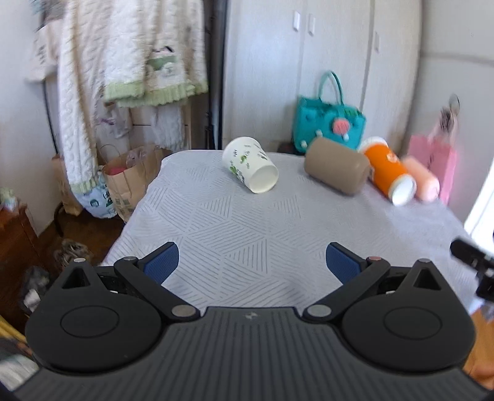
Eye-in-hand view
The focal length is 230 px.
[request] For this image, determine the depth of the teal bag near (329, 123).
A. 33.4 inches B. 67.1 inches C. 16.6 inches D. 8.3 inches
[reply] A
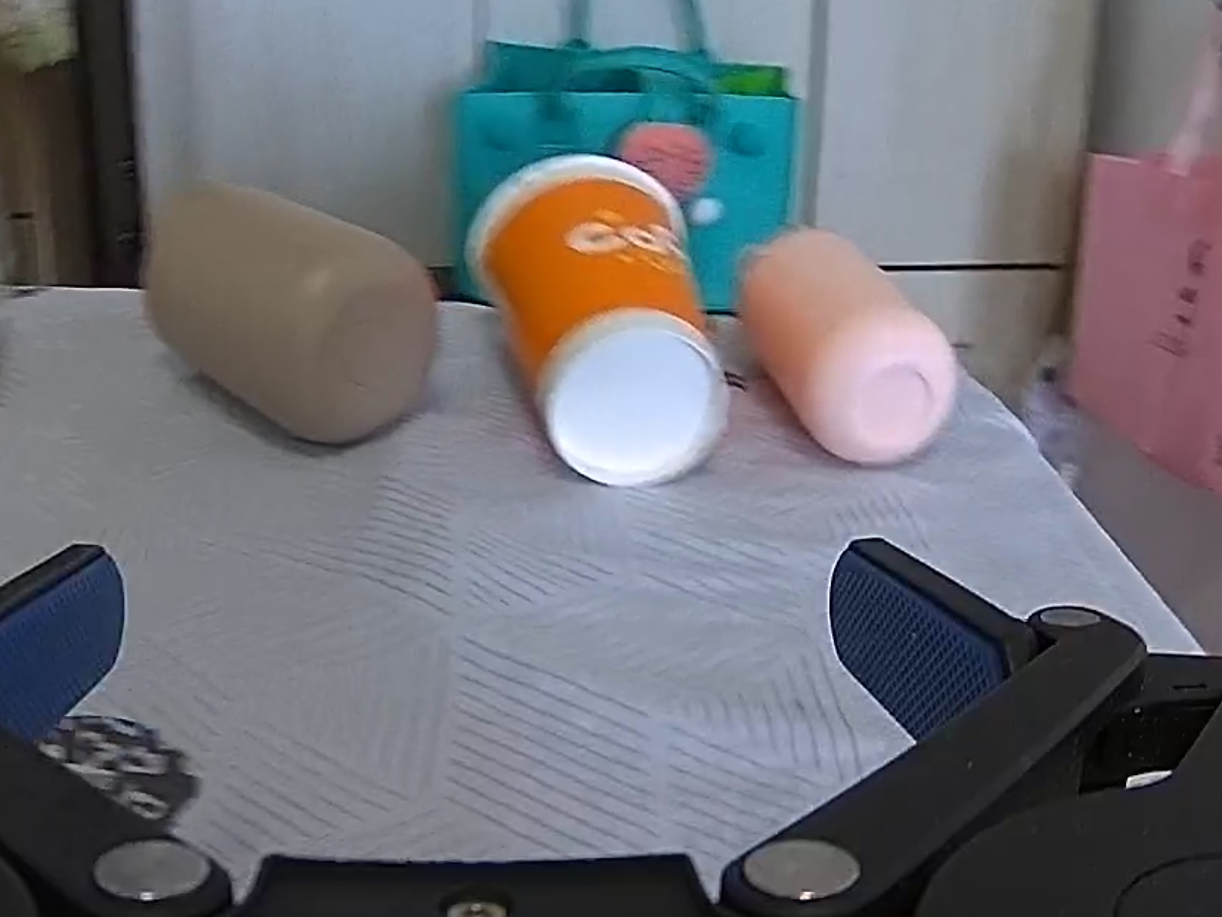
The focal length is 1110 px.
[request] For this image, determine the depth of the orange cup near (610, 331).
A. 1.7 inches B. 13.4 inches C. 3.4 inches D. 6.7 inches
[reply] B
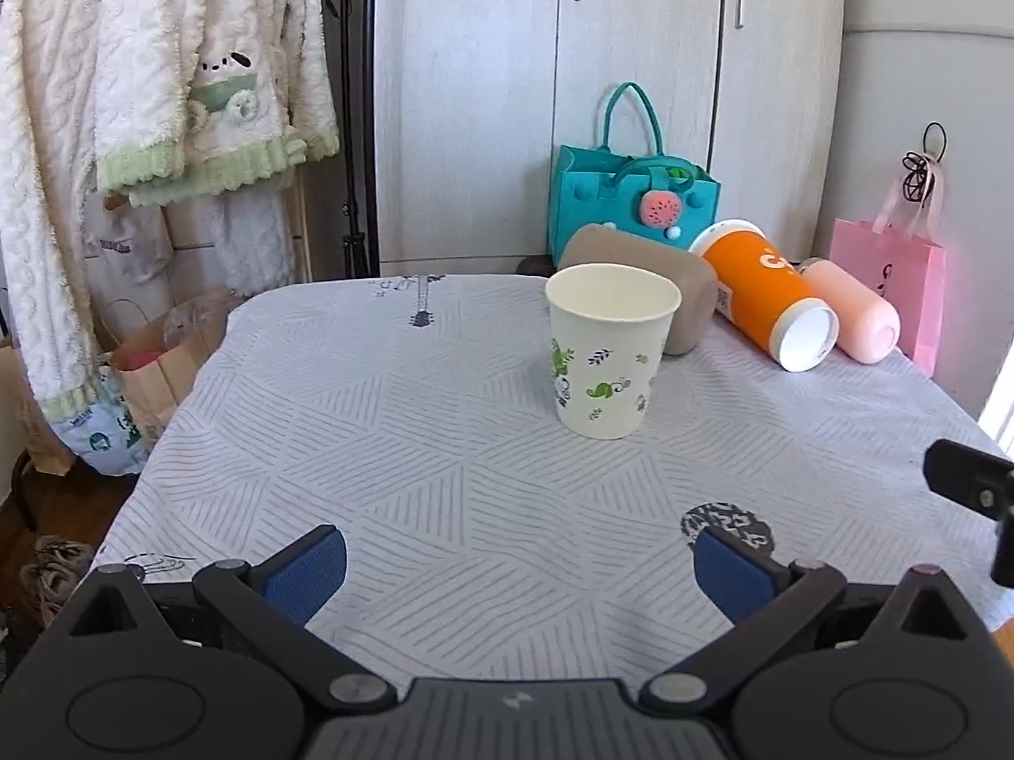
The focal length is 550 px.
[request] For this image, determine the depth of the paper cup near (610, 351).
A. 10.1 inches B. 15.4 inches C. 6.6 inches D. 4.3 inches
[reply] A
